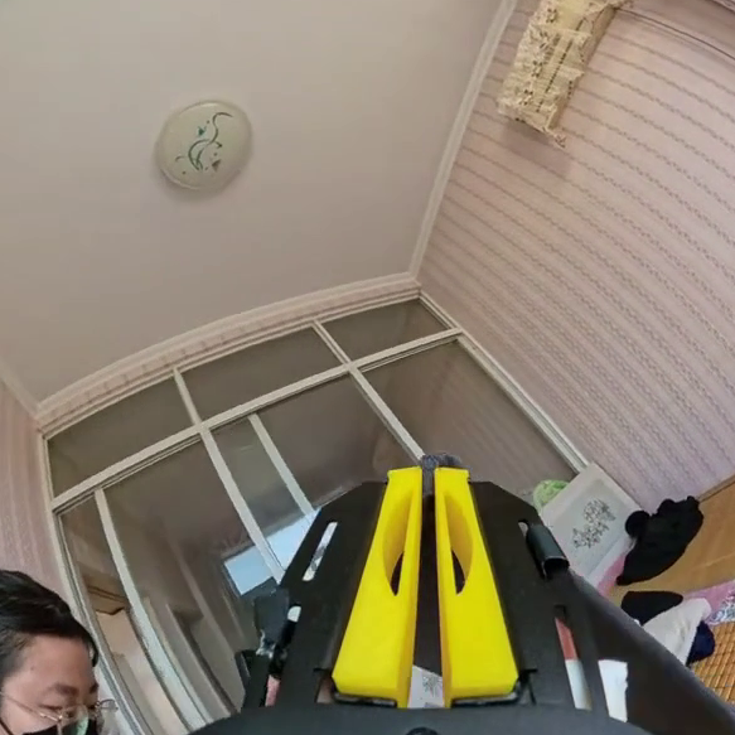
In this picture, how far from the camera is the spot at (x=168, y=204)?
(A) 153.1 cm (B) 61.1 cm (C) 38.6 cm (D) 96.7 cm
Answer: A
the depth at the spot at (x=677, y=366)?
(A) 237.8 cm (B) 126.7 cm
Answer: B
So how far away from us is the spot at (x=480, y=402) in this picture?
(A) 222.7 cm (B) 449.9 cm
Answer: A
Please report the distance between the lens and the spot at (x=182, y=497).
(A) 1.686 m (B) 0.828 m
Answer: A
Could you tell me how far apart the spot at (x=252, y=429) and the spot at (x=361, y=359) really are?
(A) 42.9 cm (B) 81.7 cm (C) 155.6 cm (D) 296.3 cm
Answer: B
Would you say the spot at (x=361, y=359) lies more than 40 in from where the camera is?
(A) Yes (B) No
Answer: A
